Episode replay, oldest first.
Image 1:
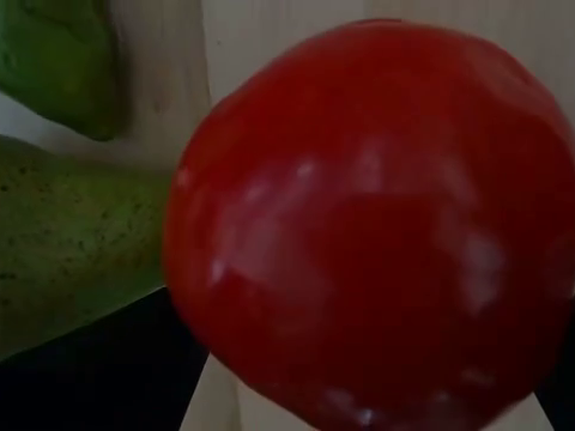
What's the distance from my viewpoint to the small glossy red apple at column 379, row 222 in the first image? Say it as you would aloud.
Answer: fifty-eight millimetres
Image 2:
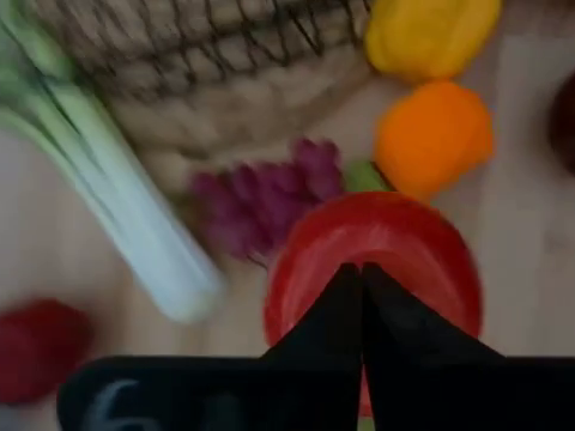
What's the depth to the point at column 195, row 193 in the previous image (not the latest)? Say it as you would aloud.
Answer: seventy millimetres
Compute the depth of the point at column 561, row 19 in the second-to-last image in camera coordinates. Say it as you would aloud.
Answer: one hundred millimetres
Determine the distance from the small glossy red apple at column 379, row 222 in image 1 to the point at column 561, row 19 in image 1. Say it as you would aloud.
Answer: ninety-three millimetres
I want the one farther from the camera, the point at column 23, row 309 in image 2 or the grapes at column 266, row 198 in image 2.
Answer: the point at column 23, row 309 in image 2
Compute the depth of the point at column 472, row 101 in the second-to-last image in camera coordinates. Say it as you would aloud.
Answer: fifty-eight millimetres
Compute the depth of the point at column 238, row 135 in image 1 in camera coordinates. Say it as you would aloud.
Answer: sixty-five millimetres
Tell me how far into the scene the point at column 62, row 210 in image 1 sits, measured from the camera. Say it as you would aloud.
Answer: one hundred four millimetres
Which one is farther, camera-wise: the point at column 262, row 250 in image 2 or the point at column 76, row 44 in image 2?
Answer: the point at column 76, row 44 in image 2
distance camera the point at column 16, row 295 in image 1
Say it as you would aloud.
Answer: ninety-five millimetres
